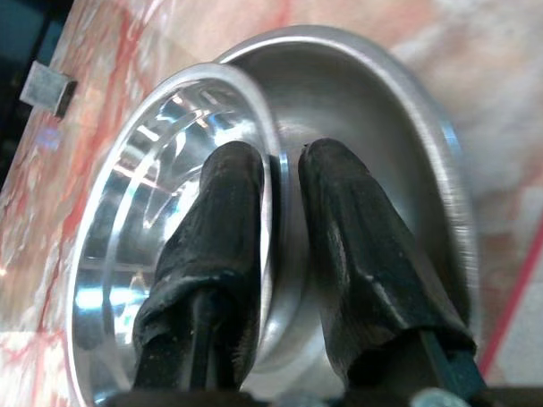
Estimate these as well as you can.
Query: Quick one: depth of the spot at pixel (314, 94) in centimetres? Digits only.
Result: 14.9
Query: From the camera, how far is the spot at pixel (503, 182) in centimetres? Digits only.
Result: 10.6
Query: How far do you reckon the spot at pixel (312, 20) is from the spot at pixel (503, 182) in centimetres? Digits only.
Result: 12.8
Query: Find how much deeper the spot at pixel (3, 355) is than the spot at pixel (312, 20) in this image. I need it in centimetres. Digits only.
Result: 22.2
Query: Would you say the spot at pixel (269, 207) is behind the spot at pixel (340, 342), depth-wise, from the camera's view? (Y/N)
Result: Y
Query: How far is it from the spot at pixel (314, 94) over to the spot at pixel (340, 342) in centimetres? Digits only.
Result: 10.8
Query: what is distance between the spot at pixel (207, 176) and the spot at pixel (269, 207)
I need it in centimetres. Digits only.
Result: 1.9
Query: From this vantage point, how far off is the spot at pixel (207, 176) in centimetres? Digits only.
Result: 8.2
